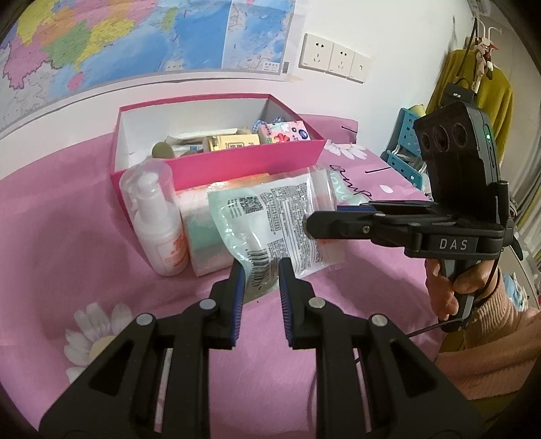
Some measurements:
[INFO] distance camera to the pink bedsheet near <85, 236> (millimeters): 197
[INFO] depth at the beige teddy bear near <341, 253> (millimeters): can't see any beige teddy bear
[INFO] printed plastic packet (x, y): <271, 226>
